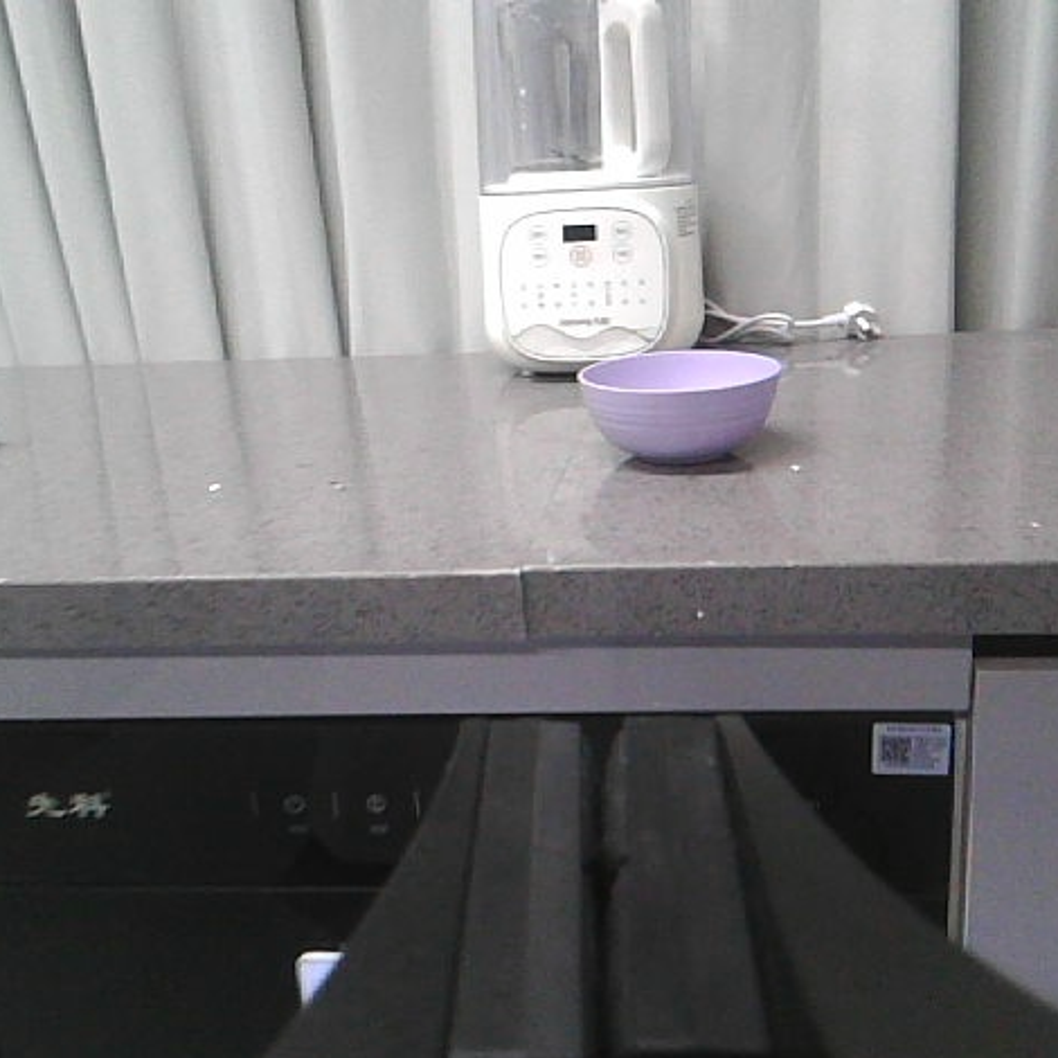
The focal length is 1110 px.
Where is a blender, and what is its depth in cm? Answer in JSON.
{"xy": [581, 192], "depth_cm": 95.4}
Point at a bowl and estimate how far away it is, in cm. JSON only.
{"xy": [680, 408], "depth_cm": 67.7}
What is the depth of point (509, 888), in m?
0.086
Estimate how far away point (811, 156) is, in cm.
111.5
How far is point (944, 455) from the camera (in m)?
0.713
